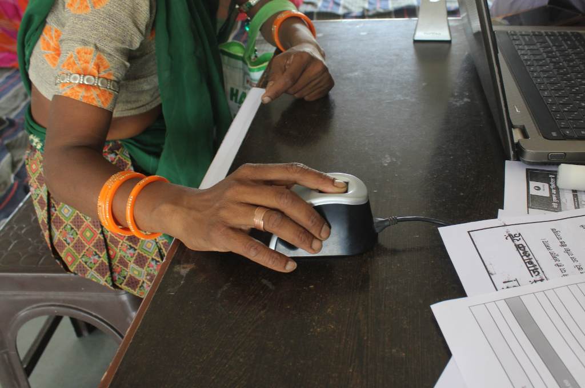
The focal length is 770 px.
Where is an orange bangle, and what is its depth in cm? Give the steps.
Location: (132, 204)
Edge pixels: (135, 235), (145, 177)
Size in pixels = √((145 − 135)² + (235 − 177)²) = 59 px
True size ≈ 5.7 cm
Distance = focal length × true size / size in pixels = 770 × 5.7 / 59 = 74.4 cm
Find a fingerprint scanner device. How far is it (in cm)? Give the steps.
Location: (339, 220)
Edge pixels: (282, 253), (368, 201)
Size in pixels = √((368 − 282)² + (253 − 201)²) = 100 px
True size ≈ 8.9 cm
Distance = focal length × true size / size in pixels = 770 × 8.9 / 100 = 68.5 cm
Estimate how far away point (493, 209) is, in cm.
73.0
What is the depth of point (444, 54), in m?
1.045
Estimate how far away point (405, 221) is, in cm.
71.8
